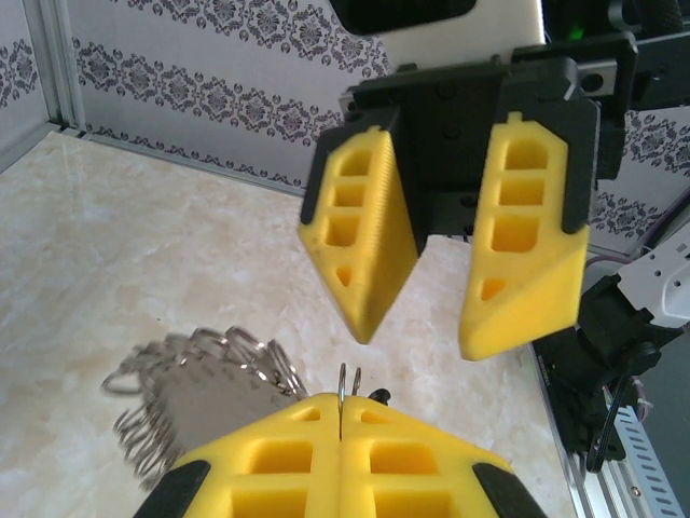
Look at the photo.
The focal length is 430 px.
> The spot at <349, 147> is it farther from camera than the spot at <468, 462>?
yep
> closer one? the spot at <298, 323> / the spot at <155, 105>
the spot at <298, 323>
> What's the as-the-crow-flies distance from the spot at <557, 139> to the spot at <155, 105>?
Roughly 69.4 centimeters in a straight line.
